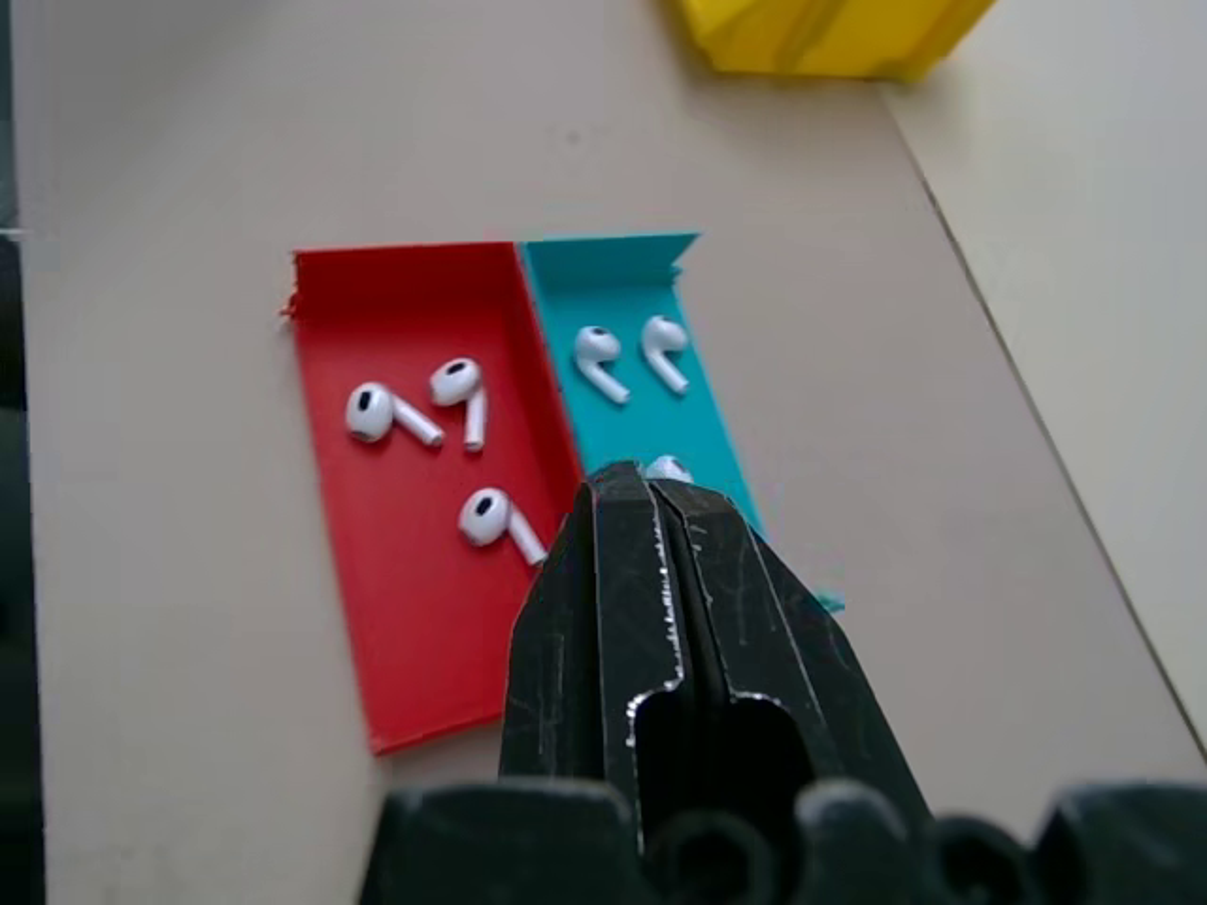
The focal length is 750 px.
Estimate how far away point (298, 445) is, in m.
0.24
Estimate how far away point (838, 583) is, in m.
0.28
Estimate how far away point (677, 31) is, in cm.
37.4
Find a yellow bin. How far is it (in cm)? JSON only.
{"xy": [843, 38], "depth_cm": 37.2}
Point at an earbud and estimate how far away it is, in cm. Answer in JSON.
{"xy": [487, 513], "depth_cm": 23.2}
